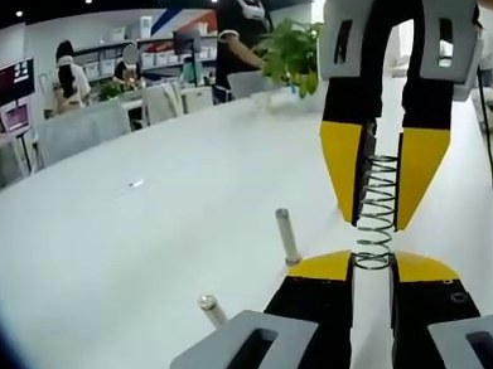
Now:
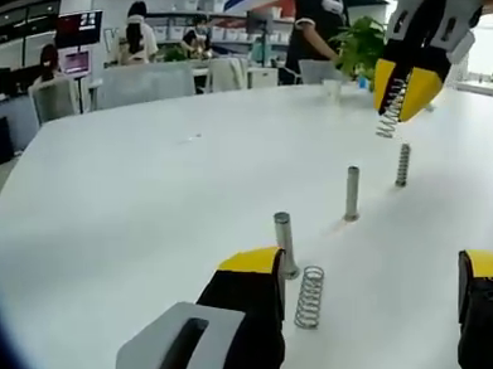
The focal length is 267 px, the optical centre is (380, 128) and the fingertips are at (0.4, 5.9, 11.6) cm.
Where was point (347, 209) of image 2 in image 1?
[287, 254]
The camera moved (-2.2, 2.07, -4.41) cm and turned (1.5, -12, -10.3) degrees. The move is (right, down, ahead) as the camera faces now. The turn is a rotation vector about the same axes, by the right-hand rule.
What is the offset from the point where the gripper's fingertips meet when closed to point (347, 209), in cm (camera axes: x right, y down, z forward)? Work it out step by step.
Same point in image 1: (287, 254)
Lens distortion: too large to triangulate
Depth ≈ 26.9 cm
Right of the camera ≈ -3.4 cm
Down from the camera ≈ 8.4 cm
Offset = (right, down, depth) − fingertips = (-3.4, 8.4, 26.9) − (0.4, 5.9, 11.6) = (-3.8, 2.5, 15.3) cm
If I closed now, would that point be between the fingertips? no
